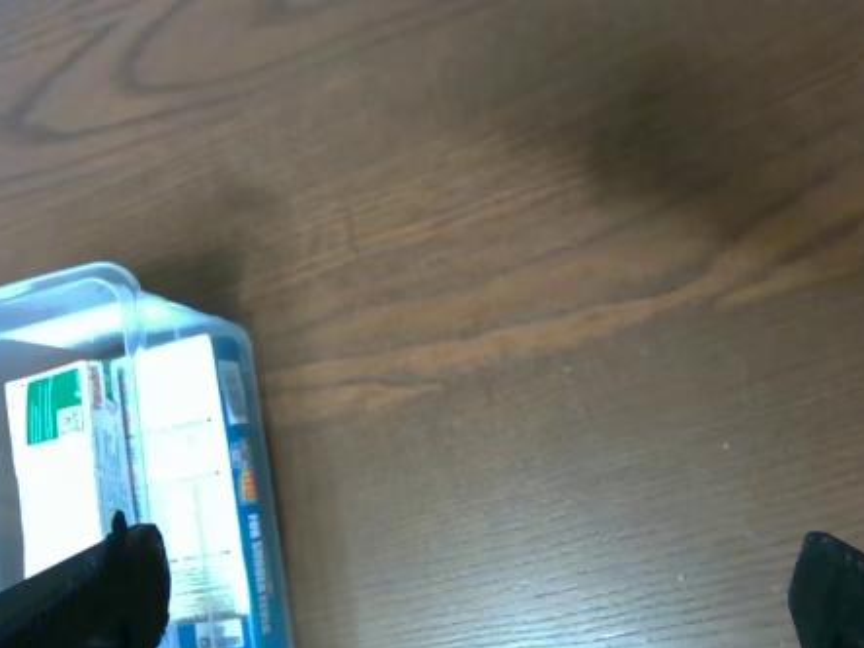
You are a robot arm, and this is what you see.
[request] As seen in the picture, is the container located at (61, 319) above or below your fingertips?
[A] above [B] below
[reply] A
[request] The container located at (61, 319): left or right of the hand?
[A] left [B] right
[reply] A
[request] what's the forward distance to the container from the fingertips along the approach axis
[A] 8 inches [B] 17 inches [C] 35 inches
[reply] A
